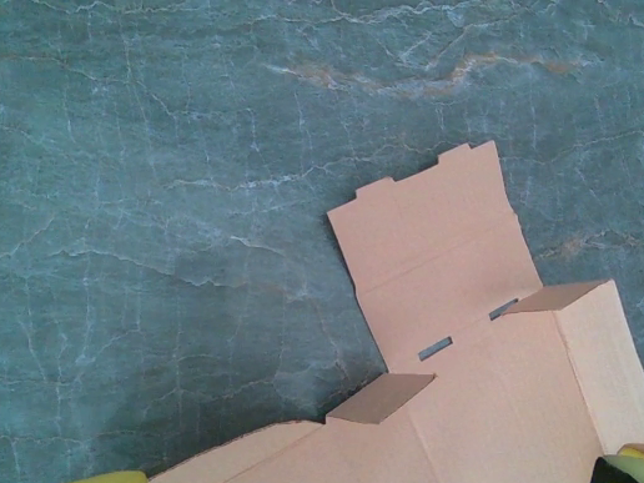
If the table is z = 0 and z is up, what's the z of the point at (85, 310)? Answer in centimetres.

0.0 cm

